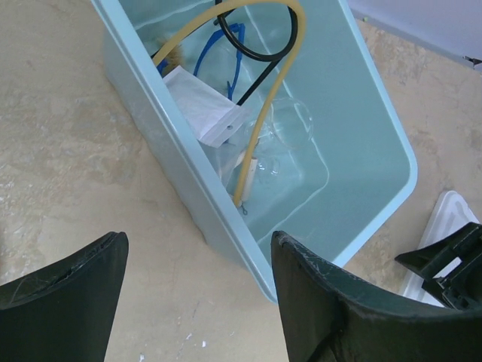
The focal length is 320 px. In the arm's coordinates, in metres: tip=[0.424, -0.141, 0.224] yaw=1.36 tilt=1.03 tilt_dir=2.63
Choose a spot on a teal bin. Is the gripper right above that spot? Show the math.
Teal bin: pixel (342, 182)
Going straight down, the gripper lands at: (117, 230)
Offset right in the picture ≈ 0.247 m
Offset up in the picture ≈ 0.056 m
Picture right, in the arm's axes = (cos(yaw), sin(yaw)) = (cos(1.36), sin(1.36)) = (0.209, 0.978)
Picture up, in the arm's axes = (-sin(yaw), cos(yaw)) = (-0.978, 0.209)
Move = offset right * picture right + offset up * picture up = 0.247 * (0.209, 0.978) + 0.056 * (-0.978, 0.209) = (-0.003, 0.253) m
New position = tip + move = (0.424, -0.141) + (-0.003, 0.253) = (0.421, 0.112) m
Distance to move = sqrt((-0.003)^2 + 0.253^2) = 0.253 m
Lined up (within 0.02 m)? 0.253 >= 0.02, so no
